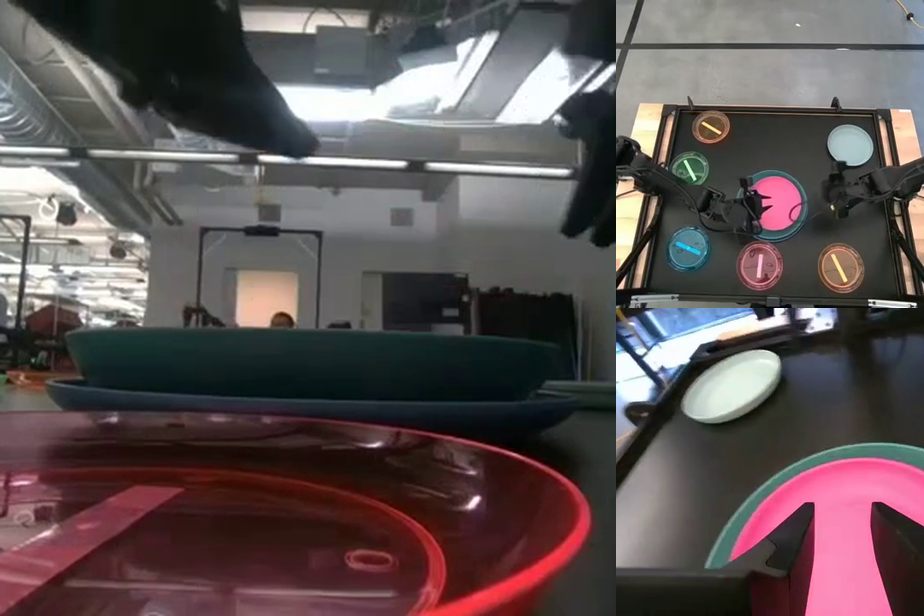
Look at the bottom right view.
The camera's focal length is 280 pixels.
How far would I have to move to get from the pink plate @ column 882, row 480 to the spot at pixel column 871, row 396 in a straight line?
Approx. 164 mm
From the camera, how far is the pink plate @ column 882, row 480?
Approx. 234 mm
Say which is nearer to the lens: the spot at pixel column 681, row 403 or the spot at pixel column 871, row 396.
The spot at pixel column 871, row 396
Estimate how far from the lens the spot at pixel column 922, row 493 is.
Approx. 209 mm
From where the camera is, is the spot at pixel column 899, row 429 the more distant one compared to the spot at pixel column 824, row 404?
No
